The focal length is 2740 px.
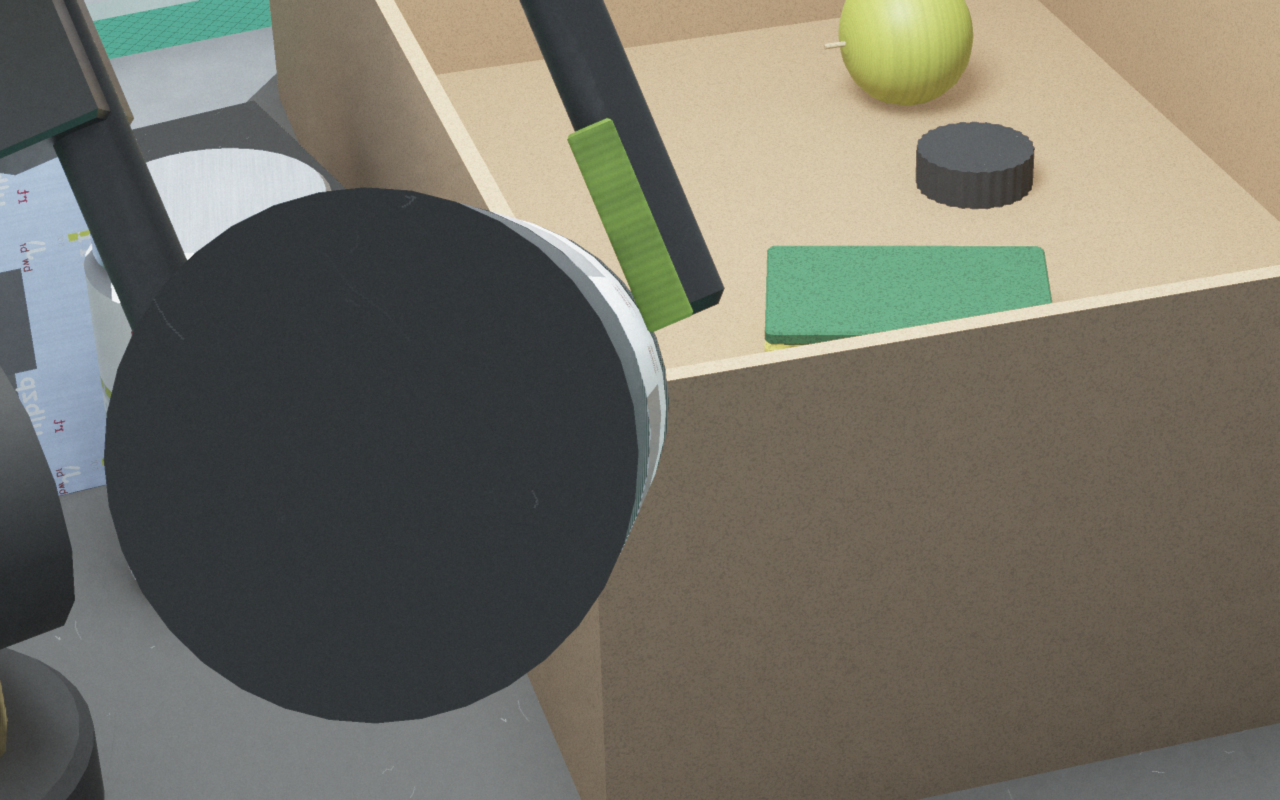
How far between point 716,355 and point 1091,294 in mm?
164

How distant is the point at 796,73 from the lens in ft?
4.41

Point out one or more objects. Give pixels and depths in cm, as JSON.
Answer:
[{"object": "cap", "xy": [974, 165], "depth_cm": 121.2}]

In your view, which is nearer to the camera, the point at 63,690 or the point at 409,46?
the point at 63,690

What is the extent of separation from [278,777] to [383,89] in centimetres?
27.5

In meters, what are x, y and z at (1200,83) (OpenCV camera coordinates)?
(0.256, -0.145, 1.250)

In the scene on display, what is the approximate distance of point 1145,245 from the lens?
1.18 metres

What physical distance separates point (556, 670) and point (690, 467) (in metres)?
0.12

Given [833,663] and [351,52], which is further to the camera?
[351,52]

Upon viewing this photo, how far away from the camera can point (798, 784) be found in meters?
0.85

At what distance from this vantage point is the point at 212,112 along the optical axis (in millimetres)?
1118

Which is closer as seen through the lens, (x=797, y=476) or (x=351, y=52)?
(x=797, y=476)

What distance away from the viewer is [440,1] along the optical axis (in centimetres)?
133.6

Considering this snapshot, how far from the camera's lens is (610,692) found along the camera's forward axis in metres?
0.81

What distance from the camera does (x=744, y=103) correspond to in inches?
51.84

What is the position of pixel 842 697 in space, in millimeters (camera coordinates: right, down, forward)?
(62, 91, 841)

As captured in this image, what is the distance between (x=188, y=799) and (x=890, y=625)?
23.4cm

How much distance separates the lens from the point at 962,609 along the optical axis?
2.747 ft
